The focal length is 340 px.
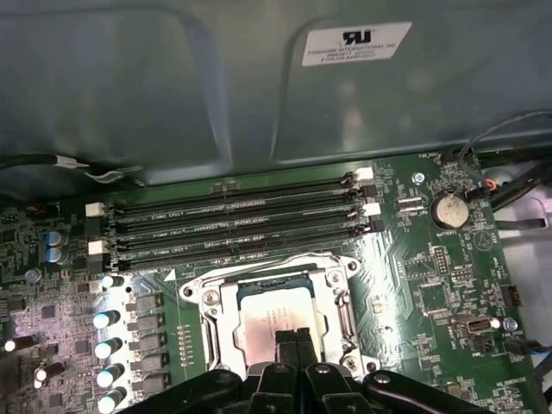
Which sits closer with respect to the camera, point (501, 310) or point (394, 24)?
point (394, 24)

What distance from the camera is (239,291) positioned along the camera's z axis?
0.187 metres

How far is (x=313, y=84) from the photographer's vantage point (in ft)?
0.401

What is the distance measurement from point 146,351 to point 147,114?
12.4 cm

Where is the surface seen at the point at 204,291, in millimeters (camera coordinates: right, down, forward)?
(-38, 44, 186)

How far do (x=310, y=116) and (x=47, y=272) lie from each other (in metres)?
0.163

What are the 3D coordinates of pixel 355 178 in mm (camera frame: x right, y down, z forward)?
(46, -18, 194)

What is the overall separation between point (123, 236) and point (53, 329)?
61 mm

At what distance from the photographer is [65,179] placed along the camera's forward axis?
0.173m

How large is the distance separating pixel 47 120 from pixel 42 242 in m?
0.096

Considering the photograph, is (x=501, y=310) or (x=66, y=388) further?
(x=501, y=310)

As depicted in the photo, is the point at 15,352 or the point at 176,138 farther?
the point at 15,352

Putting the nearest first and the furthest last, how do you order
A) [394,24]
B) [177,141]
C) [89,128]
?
1. [394,24]
2. [89,128]
3. [177,141]

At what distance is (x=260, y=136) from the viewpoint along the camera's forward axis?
160 millimetres

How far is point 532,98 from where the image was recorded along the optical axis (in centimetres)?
16.5

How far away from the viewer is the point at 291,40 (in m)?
0.097

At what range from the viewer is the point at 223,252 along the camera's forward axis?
19.4 centimetres

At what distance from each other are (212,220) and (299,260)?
55mm

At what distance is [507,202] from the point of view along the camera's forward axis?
0.736 feet

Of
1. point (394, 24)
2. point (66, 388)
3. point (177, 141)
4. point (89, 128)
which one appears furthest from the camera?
point (66, 388)

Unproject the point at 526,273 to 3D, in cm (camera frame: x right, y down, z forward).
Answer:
(16.5, 4.1, 22.2)

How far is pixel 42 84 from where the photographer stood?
0.103 meters

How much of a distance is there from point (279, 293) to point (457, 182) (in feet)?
0.435
